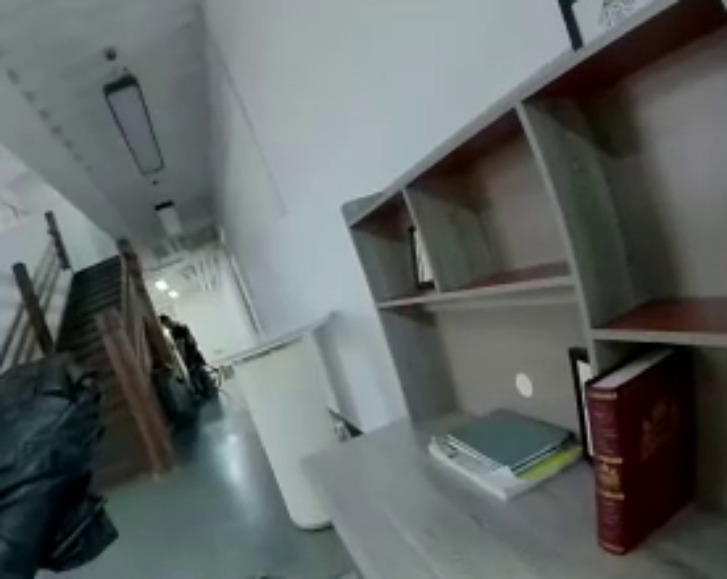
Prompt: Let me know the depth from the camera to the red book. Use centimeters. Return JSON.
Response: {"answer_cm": 47}

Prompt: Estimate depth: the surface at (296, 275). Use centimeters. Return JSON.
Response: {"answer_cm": 232}

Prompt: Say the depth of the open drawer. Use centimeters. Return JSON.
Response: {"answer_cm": null}

